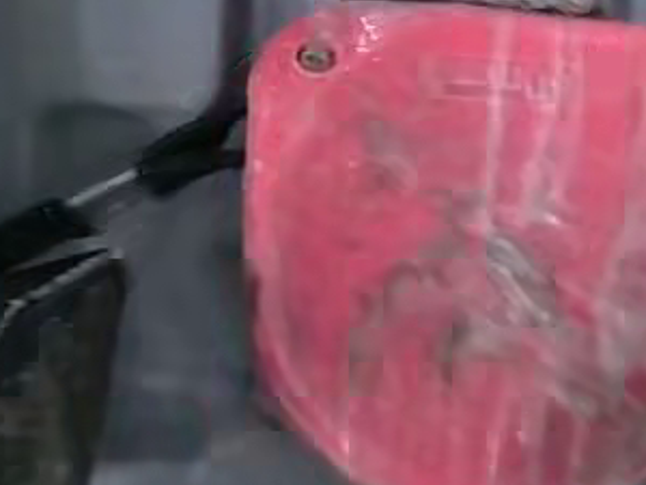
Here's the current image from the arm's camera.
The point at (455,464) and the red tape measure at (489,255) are 0.022 m apart.
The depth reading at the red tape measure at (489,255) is 0.089 m.
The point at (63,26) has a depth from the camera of 0.102 m.
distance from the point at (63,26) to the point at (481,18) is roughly 0.050 m
